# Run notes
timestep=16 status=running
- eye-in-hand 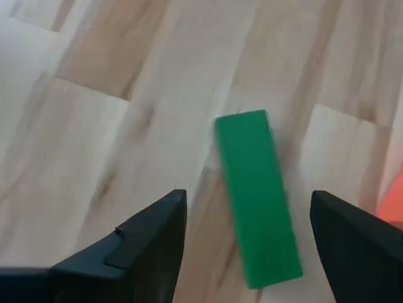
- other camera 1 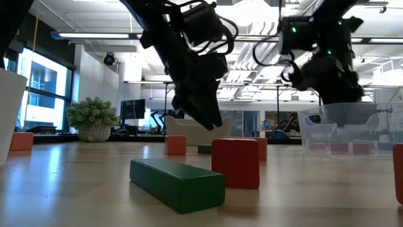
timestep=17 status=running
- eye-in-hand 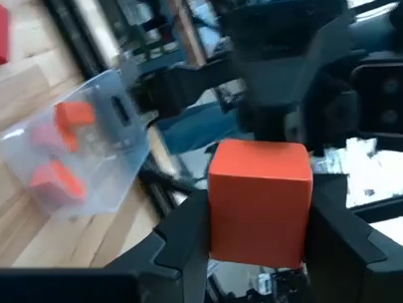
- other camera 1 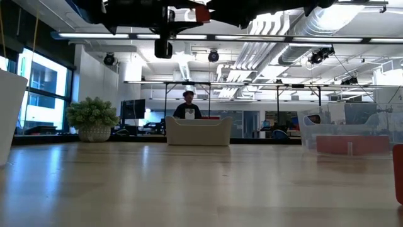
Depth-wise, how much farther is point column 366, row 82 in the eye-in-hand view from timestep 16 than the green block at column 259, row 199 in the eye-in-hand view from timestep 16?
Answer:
About 2.6 cm further away.
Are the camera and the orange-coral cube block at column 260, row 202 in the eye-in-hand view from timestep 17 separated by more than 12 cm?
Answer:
no
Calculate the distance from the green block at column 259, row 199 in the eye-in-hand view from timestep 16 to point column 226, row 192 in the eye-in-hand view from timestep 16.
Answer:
I get 1.9 cm.
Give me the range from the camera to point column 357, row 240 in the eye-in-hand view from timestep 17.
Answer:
About 6.9 cm.
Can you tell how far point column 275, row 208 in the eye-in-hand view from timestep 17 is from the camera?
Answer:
Around 9.1 cm.
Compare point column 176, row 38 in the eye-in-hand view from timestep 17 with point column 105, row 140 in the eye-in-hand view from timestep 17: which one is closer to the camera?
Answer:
Point column 105, row 140 in the eye-in-hand view from timestep 17 is closer.
